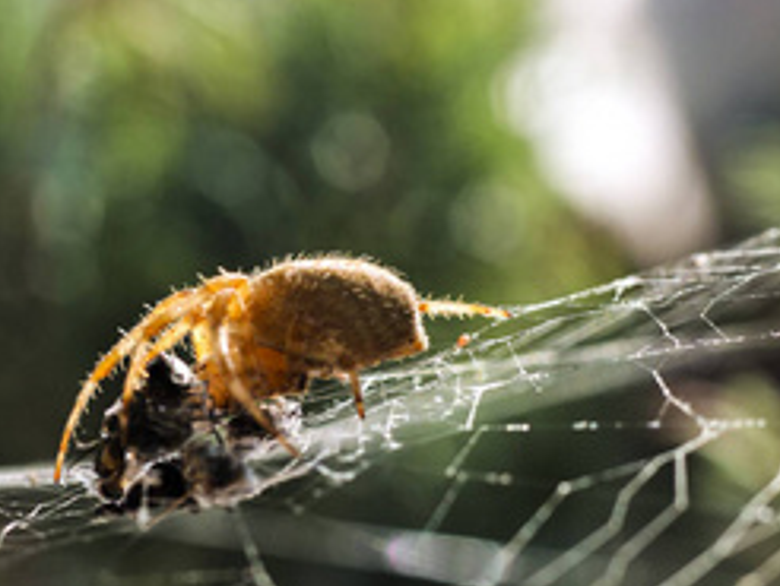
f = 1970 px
- The spider at 277,334 is how far from the camera? Roughly is fine.
- 98 mm
- Judging by the image, how wide do you think the spider at 277,334 is? Roughly is fine.
- 9 mm
- Next: overall length of the spider at 277,334. Roughly is fine.
- 21 mm
